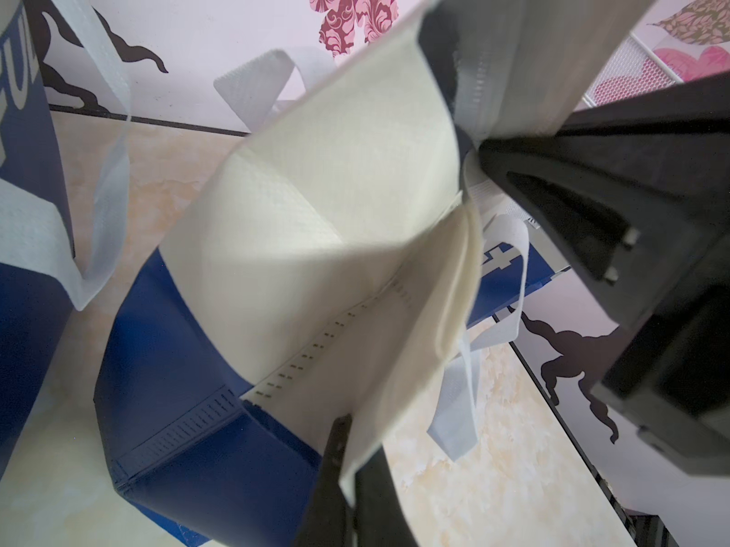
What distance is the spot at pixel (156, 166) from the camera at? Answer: 324 mm.
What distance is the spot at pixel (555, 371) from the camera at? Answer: 579 mm.
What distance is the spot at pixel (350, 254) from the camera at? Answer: 82 mm.
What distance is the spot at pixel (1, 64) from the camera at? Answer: 95 mm.
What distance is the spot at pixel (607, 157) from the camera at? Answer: 90 mm.
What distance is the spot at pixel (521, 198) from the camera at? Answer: 116 mm.
